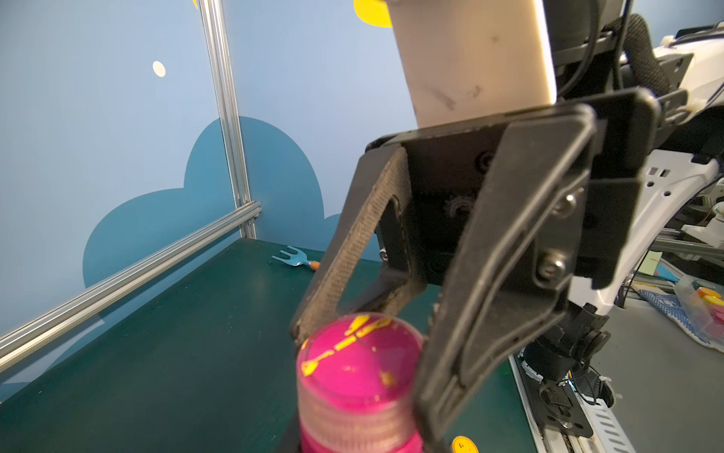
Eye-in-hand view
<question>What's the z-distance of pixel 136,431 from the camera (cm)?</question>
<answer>Pixel 136,431 sits about 31.6cm away.</answer>
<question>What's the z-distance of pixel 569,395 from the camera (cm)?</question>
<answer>Pixel 569,395 sits about 38.7cm away.</answer>
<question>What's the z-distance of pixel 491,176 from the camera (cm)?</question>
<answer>Pixel 491,176 sits about 7.4cm away.</answer>
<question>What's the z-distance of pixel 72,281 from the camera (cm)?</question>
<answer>Pixel 72,281 sits about 40.8cm away.</answer>
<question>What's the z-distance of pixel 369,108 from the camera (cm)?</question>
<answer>Pixel 369,108 sits about 56.9cm away.</answer>
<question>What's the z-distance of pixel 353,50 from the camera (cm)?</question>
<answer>Pixel 353,50 sits about 53.1cm away.</answer>
